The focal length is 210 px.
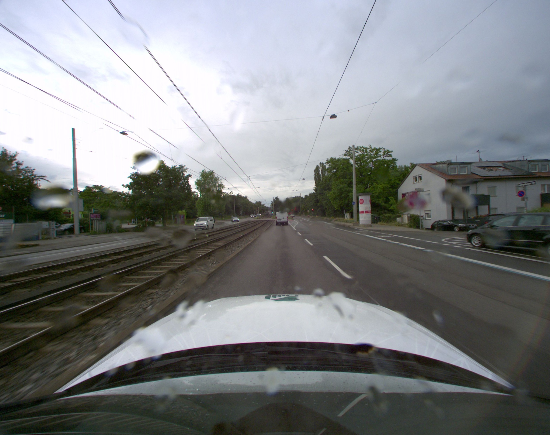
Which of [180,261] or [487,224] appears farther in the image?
[487,224]

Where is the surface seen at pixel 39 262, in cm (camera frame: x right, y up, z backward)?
(-1092, -208, -938)

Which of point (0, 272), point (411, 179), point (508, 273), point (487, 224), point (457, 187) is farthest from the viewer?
point (411, 179)

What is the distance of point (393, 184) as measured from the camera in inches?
1505

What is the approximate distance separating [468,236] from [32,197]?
5046 cm

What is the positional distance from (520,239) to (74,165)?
4120 cm

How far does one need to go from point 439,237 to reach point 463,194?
17.6m

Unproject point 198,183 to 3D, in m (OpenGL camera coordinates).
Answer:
(-24.32, 9.77, -62.57)

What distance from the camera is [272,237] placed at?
1580 cm

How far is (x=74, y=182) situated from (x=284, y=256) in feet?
108

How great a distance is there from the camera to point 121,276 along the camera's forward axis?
19.9ft

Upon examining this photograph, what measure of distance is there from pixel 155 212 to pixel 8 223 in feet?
72.3

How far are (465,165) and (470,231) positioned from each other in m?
23.1

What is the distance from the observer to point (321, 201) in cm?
5961

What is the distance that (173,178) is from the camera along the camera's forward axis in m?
34.2

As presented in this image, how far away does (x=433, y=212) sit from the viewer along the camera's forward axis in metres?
27.7

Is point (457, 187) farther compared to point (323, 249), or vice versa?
point (457, 187)

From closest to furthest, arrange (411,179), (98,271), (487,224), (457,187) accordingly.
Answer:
1. (98,271)
2. (487,224)
3. (457,187)
4. (411,179)

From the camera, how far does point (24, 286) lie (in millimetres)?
5157

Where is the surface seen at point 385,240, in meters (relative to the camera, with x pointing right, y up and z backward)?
(6.59, -1.48, -12.67)

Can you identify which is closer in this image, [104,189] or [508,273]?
[508,273]

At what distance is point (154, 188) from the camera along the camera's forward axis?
108 feet

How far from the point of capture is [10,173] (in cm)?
3012
